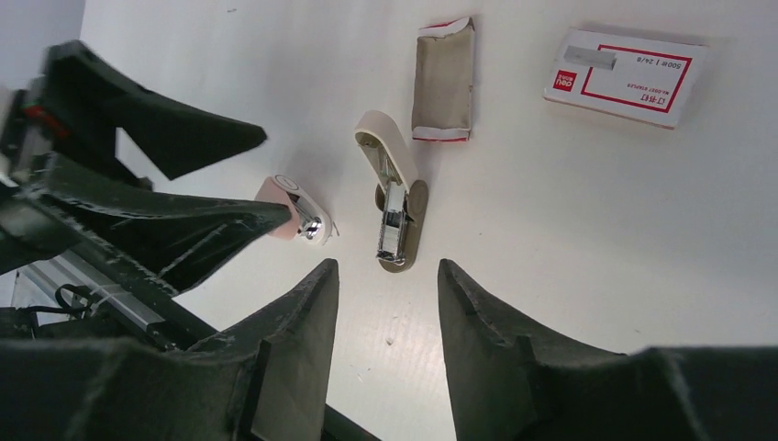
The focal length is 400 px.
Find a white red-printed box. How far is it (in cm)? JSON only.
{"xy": [625, 77], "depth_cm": 20.0}
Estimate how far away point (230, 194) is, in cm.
37.3
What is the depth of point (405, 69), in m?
0.283
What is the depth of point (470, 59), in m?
0.254
